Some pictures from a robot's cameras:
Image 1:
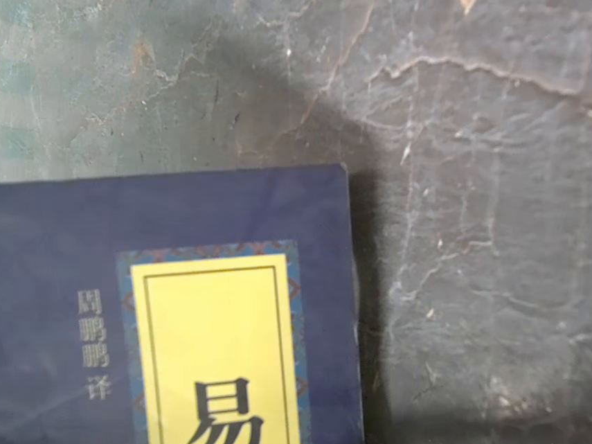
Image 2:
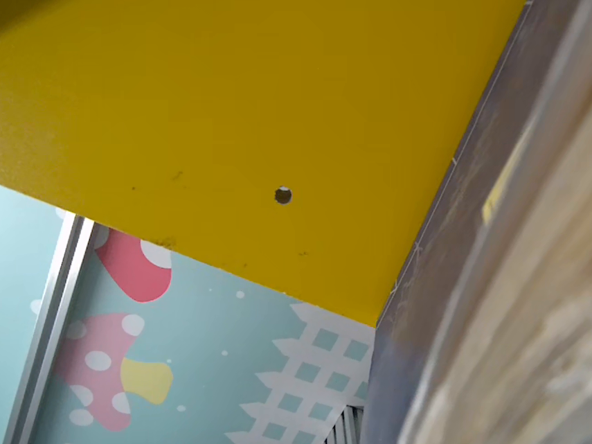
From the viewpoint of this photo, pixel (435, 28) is 0.148 meters away.
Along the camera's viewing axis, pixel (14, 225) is 0.599 meters out.
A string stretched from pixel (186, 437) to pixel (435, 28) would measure 0.714 meters.
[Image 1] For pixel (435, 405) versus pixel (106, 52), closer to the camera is pixel (435, 405).
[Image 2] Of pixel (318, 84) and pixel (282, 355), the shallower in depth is pixel (318, 84).
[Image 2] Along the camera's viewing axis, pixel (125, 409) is 0.704 meters out.
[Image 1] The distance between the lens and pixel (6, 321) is 0.108 meters.
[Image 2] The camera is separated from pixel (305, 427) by 0.721 meters.
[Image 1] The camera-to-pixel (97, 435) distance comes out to 0.106 meters.
